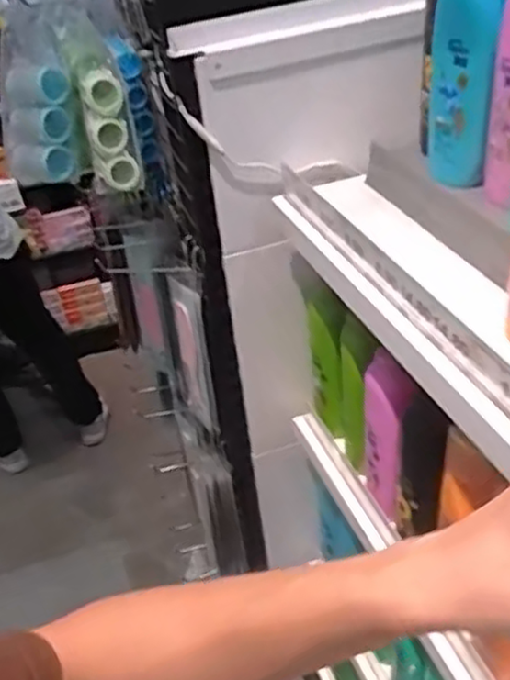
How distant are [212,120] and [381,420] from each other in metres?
0.33

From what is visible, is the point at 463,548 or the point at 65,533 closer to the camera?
the point at 463,548

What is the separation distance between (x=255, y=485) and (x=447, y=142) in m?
0.53

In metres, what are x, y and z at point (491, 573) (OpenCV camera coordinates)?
(0.092, 0.091, 0.270)

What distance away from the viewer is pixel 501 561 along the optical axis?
26.9 cm

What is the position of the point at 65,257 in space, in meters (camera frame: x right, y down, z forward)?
(-0.623, -0.265, 2.408)

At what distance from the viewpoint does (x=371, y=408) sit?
0.71 meters

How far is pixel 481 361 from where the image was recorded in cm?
45.9

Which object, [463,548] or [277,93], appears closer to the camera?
[463,548]

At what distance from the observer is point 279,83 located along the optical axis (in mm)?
710

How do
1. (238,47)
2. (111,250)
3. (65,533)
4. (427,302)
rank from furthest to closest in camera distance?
(65,533)
(111,250)
(238,47)
(427,302)

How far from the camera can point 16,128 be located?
764 millimetres

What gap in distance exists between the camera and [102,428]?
223.8 cm

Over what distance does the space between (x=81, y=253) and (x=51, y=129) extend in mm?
1722

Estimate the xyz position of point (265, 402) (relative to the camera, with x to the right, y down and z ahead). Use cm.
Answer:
(1.3, 8.3, 92.9)

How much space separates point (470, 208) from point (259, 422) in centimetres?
42.1

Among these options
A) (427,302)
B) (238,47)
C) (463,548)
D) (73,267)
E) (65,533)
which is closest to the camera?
(463,548)

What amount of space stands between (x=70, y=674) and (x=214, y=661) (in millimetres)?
90

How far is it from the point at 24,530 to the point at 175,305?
1533 mm

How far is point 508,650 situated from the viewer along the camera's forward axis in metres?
0.57

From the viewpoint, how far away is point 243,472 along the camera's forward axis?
96.5 centimetres

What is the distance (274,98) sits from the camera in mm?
717

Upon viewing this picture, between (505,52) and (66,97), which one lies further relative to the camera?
(66,97)
